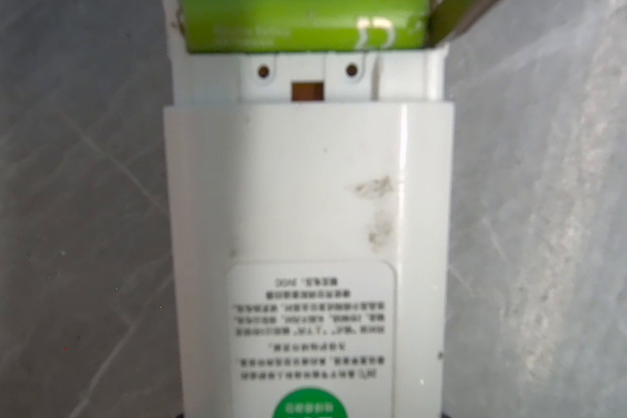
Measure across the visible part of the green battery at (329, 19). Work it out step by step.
Actual span ~ 4.3 cm
Opposite edges: (183, 19), (427, 19)
Span in pixels = 427 - 183 = 244 px
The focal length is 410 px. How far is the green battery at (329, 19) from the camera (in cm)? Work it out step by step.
Depth = focal length * actual span / span in pixels = 410 * 4.3 / 244 = 7.2 cm
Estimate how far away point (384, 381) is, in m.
0.078
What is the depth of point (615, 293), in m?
0.087
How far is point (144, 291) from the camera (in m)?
0.102
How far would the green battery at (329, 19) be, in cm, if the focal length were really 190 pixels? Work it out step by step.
Depth = focal length * actual span / span in pixels = 190 * 4.3 / 244 = 3.3 cm
